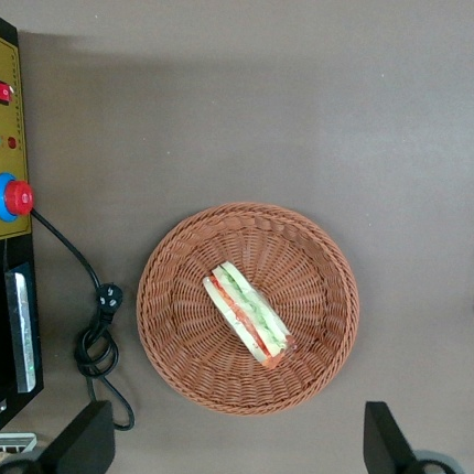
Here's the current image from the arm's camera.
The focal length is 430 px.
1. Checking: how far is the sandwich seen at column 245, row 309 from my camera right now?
52.9 centimetres
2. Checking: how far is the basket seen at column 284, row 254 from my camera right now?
59.0 centimetres
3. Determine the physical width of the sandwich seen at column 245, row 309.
5.4 centimetres
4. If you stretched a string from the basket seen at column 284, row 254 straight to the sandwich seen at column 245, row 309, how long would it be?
10.6 centimetres
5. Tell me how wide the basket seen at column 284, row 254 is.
29.0 centimetres
